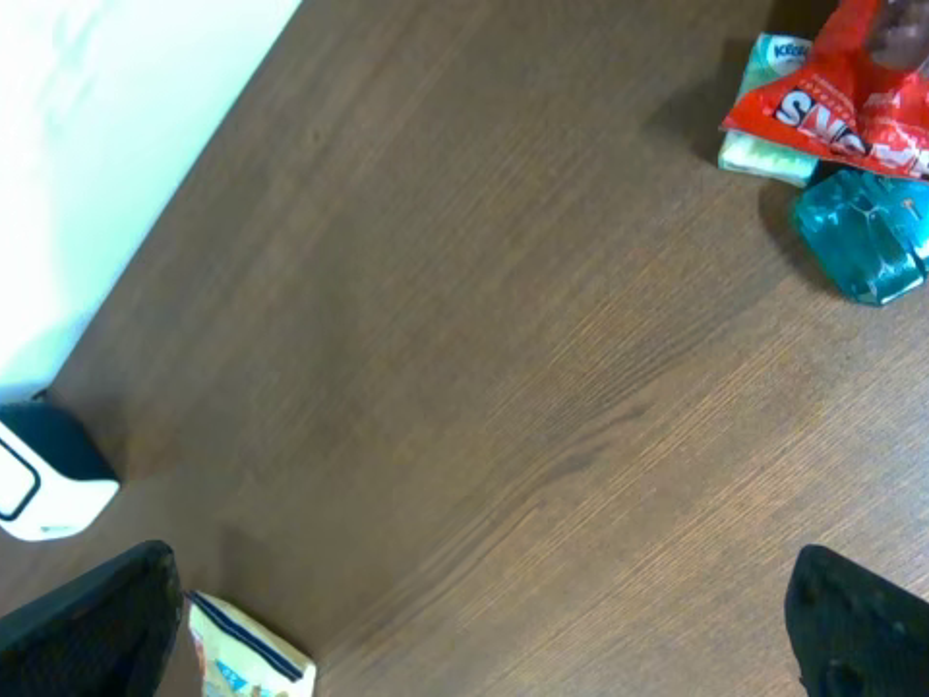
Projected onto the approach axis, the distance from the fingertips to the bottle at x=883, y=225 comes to 25.7 centimeters.
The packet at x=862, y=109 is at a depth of 31.9 centimeters.
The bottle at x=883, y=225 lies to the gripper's right.
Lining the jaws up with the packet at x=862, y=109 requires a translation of 19.4 centimeters to the right and 4.9 centimeters up.
